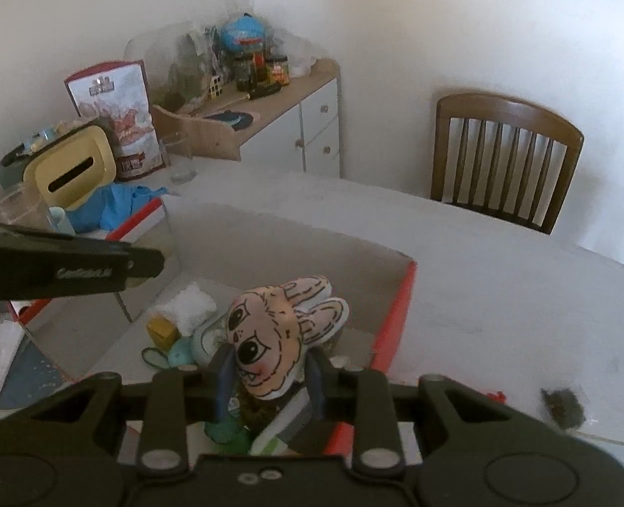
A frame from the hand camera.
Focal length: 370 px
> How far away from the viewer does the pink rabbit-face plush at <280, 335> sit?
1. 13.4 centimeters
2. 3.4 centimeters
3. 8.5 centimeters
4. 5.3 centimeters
1.
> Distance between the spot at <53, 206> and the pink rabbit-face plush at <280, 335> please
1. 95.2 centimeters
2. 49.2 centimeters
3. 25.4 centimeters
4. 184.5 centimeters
2.
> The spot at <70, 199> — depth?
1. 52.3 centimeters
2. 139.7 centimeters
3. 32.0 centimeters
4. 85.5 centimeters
1.
